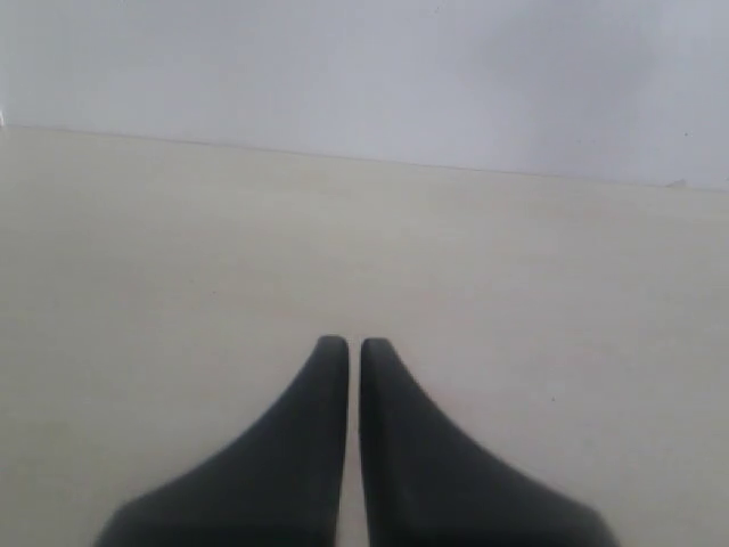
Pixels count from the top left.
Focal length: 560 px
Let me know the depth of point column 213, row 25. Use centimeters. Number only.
60.4

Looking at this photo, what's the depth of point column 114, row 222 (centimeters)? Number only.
52.4

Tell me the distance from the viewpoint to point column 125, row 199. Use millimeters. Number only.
564

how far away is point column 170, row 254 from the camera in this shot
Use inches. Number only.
19.2

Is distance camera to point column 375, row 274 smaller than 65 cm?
yep

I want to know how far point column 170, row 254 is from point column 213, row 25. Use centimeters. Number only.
27.0

